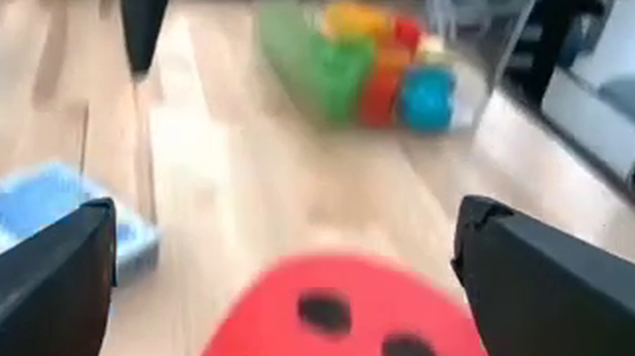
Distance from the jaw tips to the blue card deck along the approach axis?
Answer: 19.8 centimetres.
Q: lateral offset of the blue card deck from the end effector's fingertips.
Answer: Left by 12.0 centimetres.
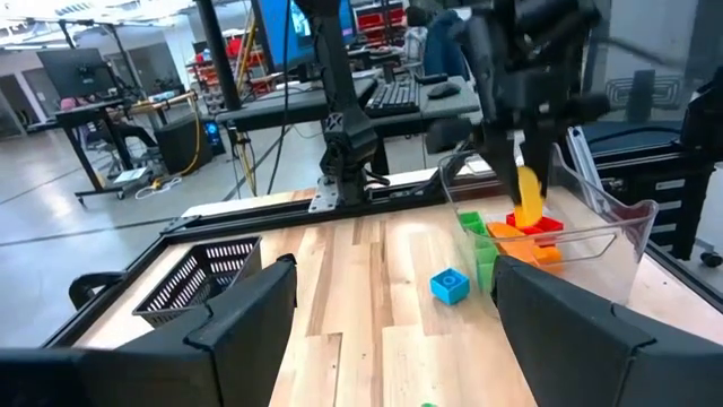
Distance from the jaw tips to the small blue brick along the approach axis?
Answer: 26.9 centimetres.
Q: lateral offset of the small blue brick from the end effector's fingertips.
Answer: Right by 8.7 centimetres.
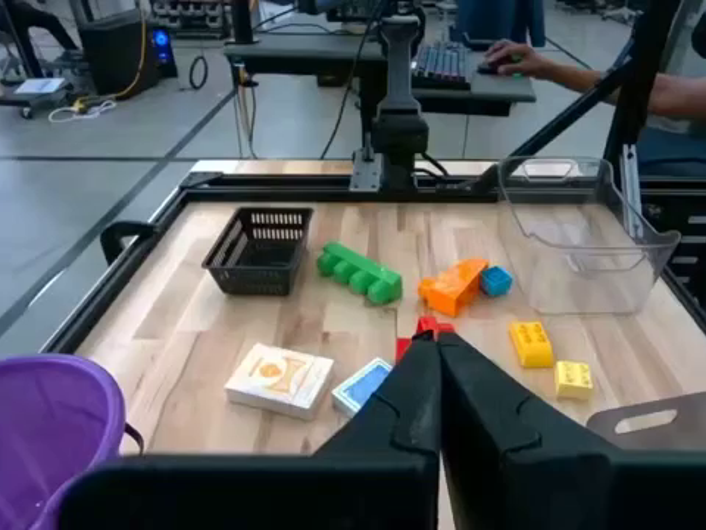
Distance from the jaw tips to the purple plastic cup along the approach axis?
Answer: 19.5 centimetres.
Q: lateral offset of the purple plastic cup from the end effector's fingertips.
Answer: Left by 28.8 centimetres.
